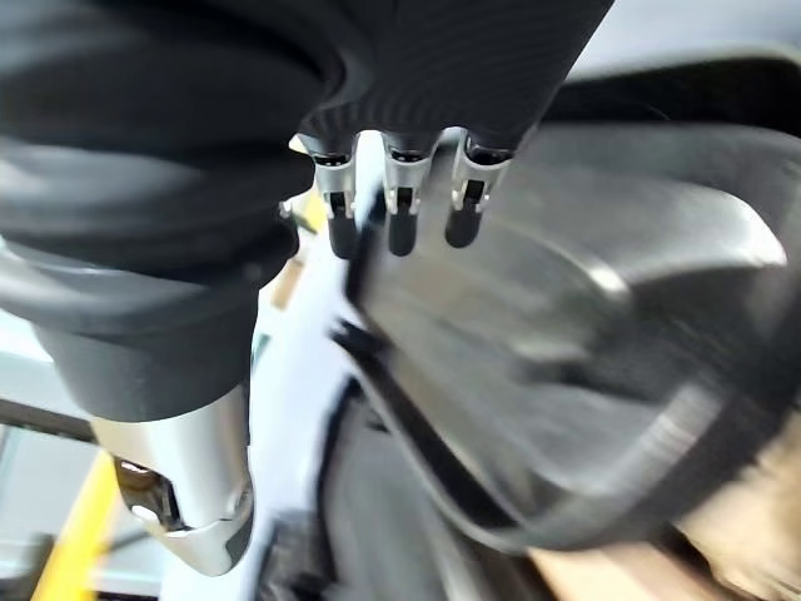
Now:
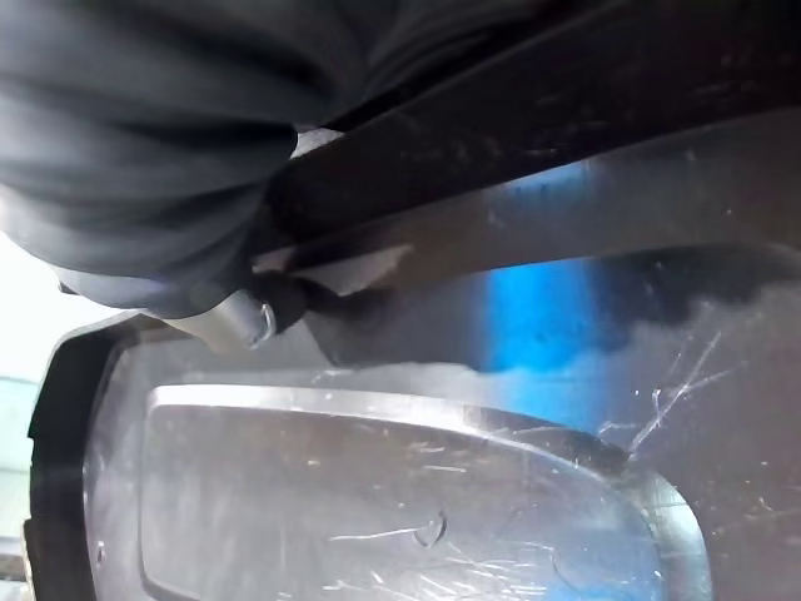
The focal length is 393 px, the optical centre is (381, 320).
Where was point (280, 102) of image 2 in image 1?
on the gripper
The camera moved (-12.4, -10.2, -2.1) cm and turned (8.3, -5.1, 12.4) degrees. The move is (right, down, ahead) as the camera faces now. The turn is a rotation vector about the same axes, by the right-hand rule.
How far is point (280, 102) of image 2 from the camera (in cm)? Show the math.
Same point in image 1: it moves with the camera, so can't triangulate
Estimated depth ≈ 6.2 cm
